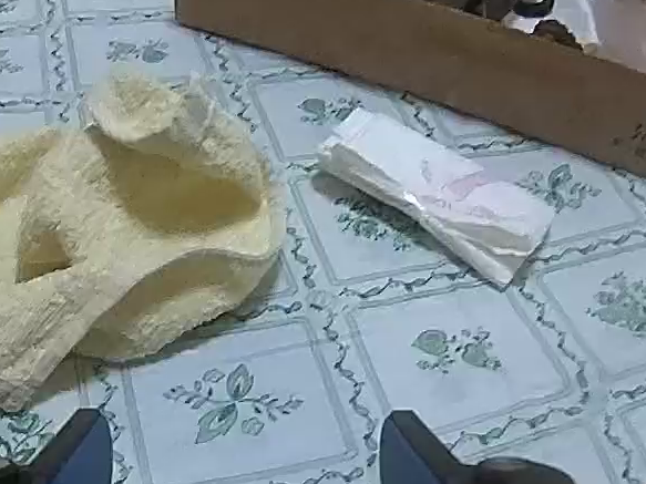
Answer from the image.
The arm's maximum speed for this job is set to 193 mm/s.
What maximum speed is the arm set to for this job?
The arm's maximum speed is set to 193 mm/s.
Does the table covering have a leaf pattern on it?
Yes, the table covering has green leaf designs on it.
Please, the length of the white packet seen at 437,206?
11.7 centimetres
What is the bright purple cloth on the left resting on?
The cloth on the left is pale yellow, not purple, and it rests on a patterned tablecloth.
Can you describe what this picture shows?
A crumpled pale yellow cloth and a folded white packet-like item lie on a tablecloth with a leafy grid pattern, with part of a brown box behind them and dark gripper tips at the bottom edge.
Is it the yellow knit cloth seen at 71,256 or the cardboard box seen at 448,57 that's farther from the camera?
The cardboard box
